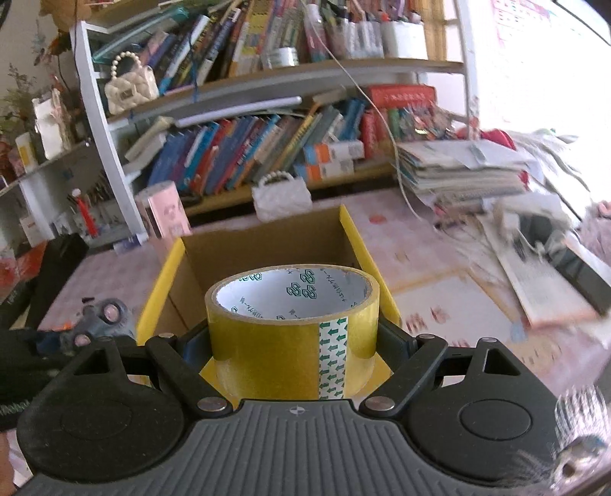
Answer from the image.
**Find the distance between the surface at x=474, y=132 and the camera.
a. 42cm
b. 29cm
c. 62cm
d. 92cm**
c.

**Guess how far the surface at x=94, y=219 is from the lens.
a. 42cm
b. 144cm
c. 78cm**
c.

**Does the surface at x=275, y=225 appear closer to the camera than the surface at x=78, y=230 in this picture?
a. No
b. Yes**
b.

